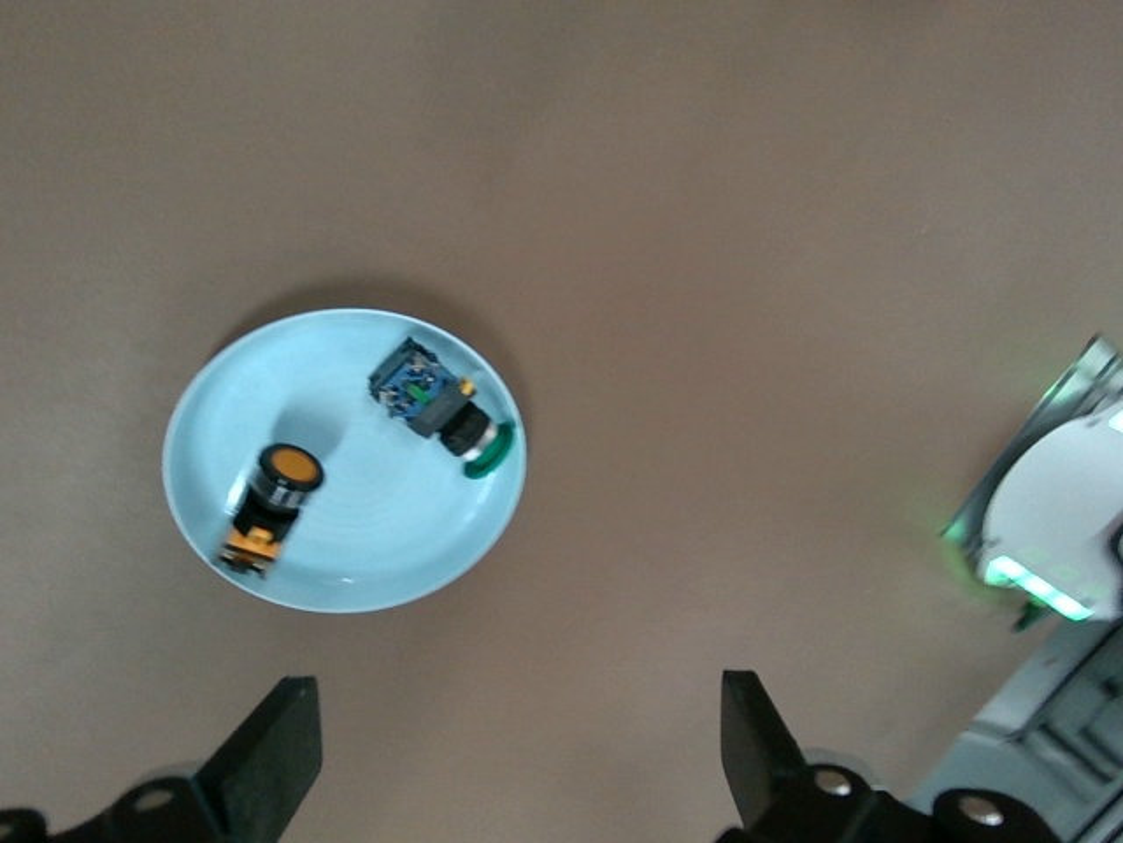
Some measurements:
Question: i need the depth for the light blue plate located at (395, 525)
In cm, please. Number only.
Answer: 41.0

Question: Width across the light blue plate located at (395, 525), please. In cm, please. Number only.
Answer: 18.6

